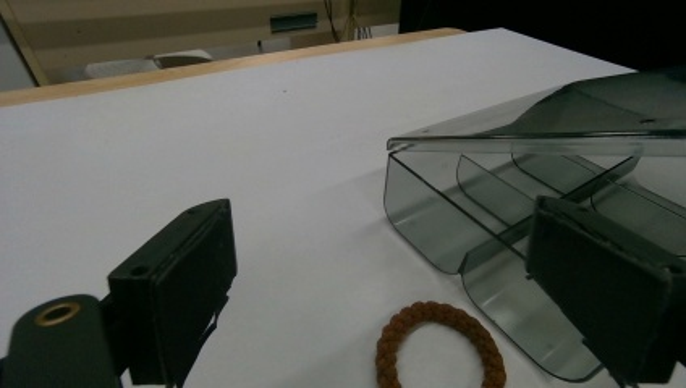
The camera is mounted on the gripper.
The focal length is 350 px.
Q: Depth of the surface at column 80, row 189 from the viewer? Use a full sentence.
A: The surface at column 80, row 189 lies at roughly 0.216m from the camera.
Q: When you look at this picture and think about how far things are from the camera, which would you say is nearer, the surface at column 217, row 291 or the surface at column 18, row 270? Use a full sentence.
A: Comparing the surface at column 217, row 291 with the surface at column 18, row 270, the nearer to the camera is the surface at column 217, row 291.
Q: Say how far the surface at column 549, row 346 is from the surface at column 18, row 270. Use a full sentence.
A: The surface at column 18, row 270 lies at a distance from the surface at column 549, row 346 of about 0.248m.
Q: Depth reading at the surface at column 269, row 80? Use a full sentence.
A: The camera is separated from the surface at column 269, row 80 by 0.364m.
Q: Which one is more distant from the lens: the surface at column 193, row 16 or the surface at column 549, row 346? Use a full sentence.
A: Between the surface at column 549, row 346 and the surface at column 193, row 16, the one that lies farther from the camera is the surface at column 193, row 16.
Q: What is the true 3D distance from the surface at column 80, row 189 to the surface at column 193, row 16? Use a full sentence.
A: Measured in 3D, the distance from the surface at column 80, row 189 to the surface at column 193, row 16 is 1.239m.
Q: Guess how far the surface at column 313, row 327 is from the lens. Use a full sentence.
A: Seen from the camera, the surface at column 313, row 327 lies at a depth of 0.153m.
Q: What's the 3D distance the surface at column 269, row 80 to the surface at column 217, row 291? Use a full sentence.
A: The segment joining the surface at column 269, row 80 and the surface at column 217, row 291 has a length of 0.319m.
